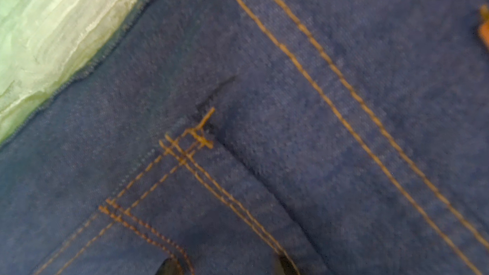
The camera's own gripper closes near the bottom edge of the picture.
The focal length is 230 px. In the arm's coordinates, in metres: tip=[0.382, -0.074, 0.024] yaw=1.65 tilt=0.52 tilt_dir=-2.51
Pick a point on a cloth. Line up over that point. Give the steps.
Cloth: at (357, 148)
Going straight down, the gripper lands at: (227, 261)
Error right in the image: about 0.049 m
Error up in the image: about 0.047 m
Image right, in the arm's axes = (cos(yaw), sin(yaw)) = (cos(1.65), sin(1.65)) = (-0.079, 0.997)
Image up, in the arm's axes = (-sin(yaw), cos(yaw)) = (-0.997, -0.079)
Move = error right * image right + error up * image up = 0.049 * (-0.079, 0.997) + 0.047 * (-0.997, -0.079) = (-0.051, 0.045) m
New position = tip + move = (0.382, -0.074) + (-0.051, 0.045) = (0.331, -0.029) m
Distance to move = sqrt((-0.051)^2 + 0.045^2) = 0.068 m
Lined up before moving (within 0.02 m)? 0.068 >= 0.02, so no
